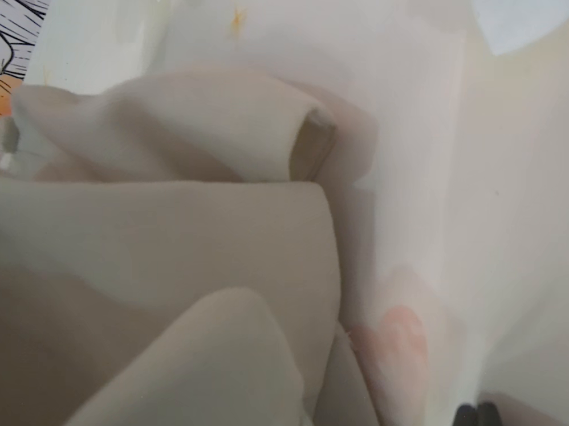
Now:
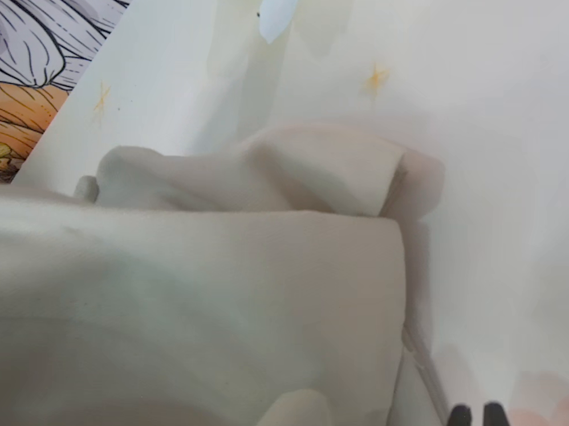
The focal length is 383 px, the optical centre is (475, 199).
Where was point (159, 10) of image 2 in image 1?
out of view
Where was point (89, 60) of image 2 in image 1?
[33, 44]
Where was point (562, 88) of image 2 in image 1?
[377, 2]
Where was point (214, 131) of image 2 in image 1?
hidden
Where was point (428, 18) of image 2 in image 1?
out of view
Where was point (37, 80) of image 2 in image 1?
out of view
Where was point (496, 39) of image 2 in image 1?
out of view
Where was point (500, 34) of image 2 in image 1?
out of view
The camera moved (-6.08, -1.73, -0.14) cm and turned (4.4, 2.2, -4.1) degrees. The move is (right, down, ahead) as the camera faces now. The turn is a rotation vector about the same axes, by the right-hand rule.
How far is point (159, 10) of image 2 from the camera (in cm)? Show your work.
In image 1: out of view, so can't triangulate
Depth by eye ≈ 29.1 cm
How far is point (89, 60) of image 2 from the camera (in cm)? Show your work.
In image 1: (33, 44)
Lens distortion: small, but non-square pixels can throw off triangulation
Depth by eye ≈ 36.3 cm
